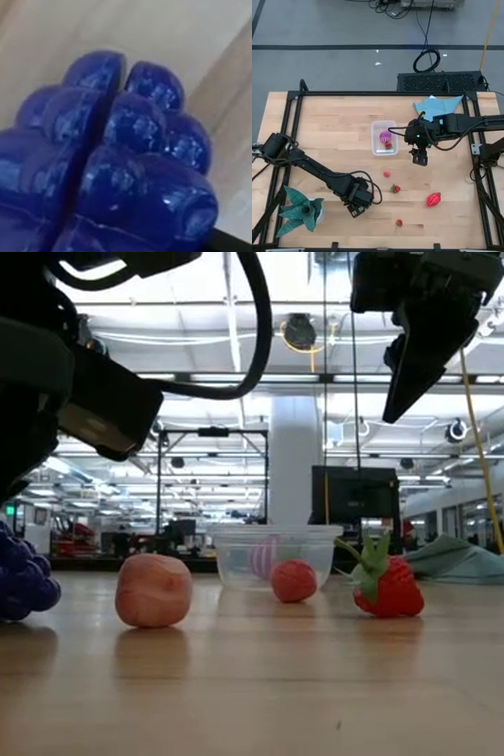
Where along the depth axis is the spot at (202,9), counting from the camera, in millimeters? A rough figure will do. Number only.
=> 102
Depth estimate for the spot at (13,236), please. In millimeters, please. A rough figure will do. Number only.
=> 73
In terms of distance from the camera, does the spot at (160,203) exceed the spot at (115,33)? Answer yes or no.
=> no
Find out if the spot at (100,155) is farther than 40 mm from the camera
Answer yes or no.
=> yes
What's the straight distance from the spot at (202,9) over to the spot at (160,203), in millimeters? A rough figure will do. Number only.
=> 45
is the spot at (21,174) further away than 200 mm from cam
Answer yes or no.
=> no
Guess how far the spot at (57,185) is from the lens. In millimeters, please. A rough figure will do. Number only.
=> 74
